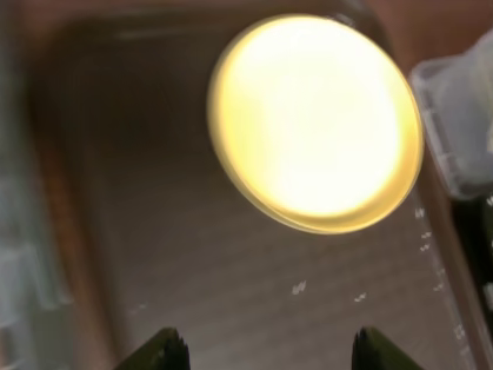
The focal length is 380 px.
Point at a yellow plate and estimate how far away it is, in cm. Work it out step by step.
Position in the image: (314, 121)
Edges: (250, 28), (378, 220)
Size in pixels = sqrt((378 - 250)^2 + (220 - 28)^2) = 231 px
True size ≈ 19.0 cm
Depth = focal length * true size / size in pixels = 380 * 19.0 / 231 = 31.3 cm
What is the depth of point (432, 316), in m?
0.34
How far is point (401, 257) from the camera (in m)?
0.34
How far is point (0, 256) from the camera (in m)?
0.19
